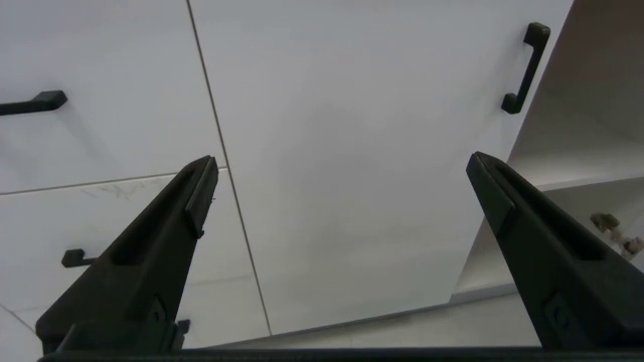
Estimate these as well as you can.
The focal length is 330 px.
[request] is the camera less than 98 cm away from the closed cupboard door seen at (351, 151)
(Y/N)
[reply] Y.
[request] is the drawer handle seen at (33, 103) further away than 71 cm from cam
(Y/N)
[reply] N.
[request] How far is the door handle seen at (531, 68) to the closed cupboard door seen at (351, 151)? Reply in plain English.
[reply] Straight-line distance, the door handle seen at (531, 68) to the closed cupboard door seen at (351, 151): 22.2 cm.
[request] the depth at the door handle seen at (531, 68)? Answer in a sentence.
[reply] The distance between the lens and the door handle seen at (531, 68) is 36.5 cm.
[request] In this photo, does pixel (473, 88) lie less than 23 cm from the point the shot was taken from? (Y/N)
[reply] N.
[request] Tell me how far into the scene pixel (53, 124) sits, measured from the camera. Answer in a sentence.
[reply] Looking through the camera, pixel (53, 124) is about 34.2 cm away.
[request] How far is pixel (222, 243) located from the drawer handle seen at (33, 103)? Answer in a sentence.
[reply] The drawer handle seen at (33, 103) lies at a distance from pixel (222, 243) of about 26.9 cm.
